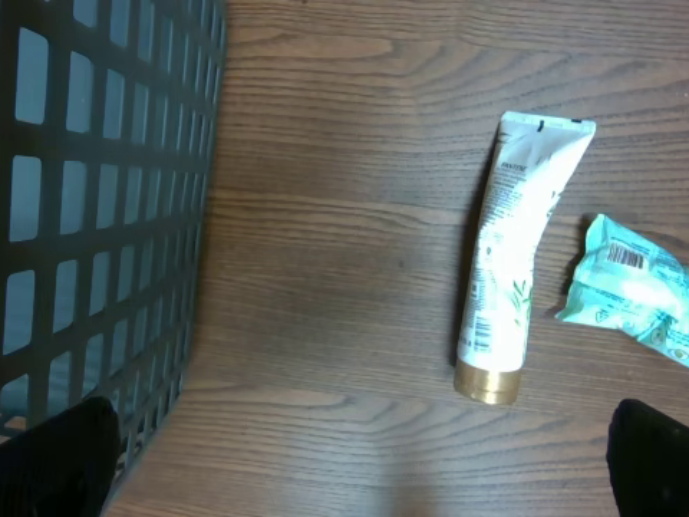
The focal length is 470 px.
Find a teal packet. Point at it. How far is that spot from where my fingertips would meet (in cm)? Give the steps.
Where the fingertips would meet: pixel (351, 424), depth ≈ 9.5 cm
Teal packet: pixel (646, 296), depth ≈ 32.2 cm
Ahead = object depth - fingertip depth = 32.2 - 9.5 = 22.7 cm
Right of the fingertips ≈ 20.3 cm
Down from the fingertips ≈ -0.8 cm
Straight-line distance = sqrt(ahead^2 + right^2 + down^2) = sqrt(22.7^2 + 20.3^2 + (-0.8)^2) = 30.5 cm
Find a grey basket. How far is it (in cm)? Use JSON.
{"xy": [53, 164], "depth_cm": 15.2}
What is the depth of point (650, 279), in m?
0.321
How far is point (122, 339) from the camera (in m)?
0.236
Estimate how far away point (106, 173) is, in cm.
19.1
